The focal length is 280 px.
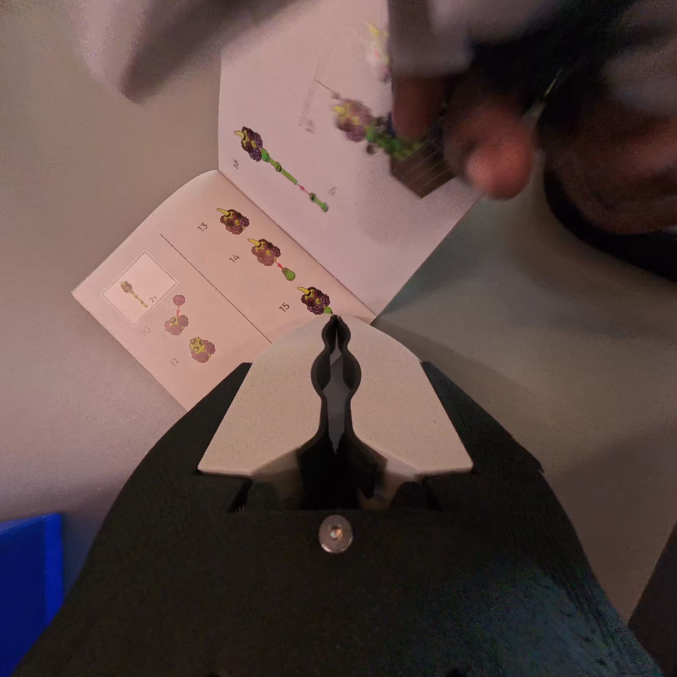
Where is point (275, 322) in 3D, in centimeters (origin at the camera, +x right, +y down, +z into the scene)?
(-3.2, -0.8, 14.6)

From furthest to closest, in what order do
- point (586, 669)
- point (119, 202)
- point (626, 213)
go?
1. point (119, 202)
2. point (626, 213)
3. point (586, 669)

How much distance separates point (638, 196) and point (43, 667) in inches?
5.55

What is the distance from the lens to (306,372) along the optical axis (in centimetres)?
9.1

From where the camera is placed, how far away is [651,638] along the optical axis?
128 millimetres

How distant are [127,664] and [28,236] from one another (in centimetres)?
21.3

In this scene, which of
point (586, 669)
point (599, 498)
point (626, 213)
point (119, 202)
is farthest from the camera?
point (119, 202)

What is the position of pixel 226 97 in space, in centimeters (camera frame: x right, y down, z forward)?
(-4.6, -10.0, 11.8)

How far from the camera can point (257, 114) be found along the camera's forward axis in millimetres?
115

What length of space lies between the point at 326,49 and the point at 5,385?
0.692ft

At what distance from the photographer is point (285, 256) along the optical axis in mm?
151

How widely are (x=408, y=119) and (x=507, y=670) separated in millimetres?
109

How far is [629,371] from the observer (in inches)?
5.54

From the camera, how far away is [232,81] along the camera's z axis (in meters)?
0.112

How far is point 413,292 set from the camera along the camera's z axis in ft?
0.489

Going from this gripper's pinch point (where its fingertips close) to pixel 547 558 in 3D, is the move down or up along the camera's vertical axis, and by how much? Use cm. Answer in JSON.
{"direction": "down", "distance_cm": 4.8}

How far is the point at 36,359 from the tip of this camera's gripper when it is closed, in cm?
15.9

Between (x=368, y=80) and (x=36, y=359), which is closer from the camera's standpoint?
(x=368, y=80)

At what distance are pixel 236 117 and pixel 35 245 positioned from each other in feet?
0.445

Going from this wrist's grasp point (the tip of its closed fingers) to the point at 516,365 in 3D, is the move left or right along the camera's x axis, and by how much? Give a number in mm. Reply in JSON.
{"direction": "right", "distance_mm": 90}

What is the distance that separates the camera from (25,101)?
0.169m

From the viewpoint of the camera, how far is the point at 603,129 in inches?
2.54

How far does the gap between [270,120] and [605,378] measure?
0.194 meters

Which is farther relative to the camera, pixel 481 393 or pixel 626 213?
pixel 481 393

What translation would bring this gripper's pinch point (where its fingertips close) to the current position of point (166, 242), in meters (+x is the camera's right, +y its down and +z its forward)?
(-0.093, -0.043, 0.011)

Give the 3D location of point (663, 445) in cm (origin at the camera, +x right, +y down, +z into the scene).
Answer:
(15.5, 5.1, 13.6)
